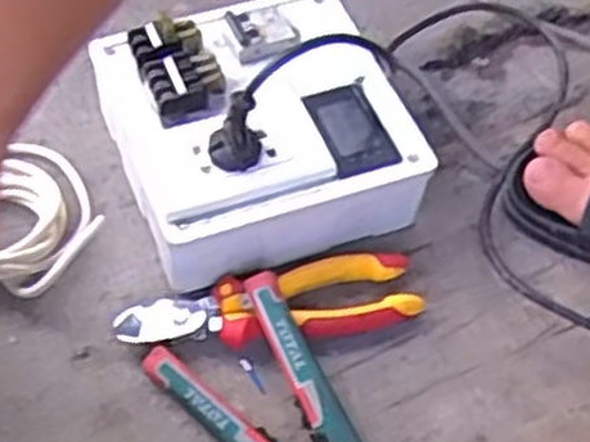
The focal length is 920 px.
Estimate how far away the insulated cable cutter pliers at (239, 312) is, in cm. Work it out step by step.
Edges: (111, 332), (416, 294)
Physical span across the line of sight ≈ 20.2 cm
Span in pixels = sqrt((416 - 111)^2 + (332 - 294)^2) = 307 px
Distance from the camera = focal length * physical span / span in pixels = 920 * 20.2 / 307 = 60.5 cm
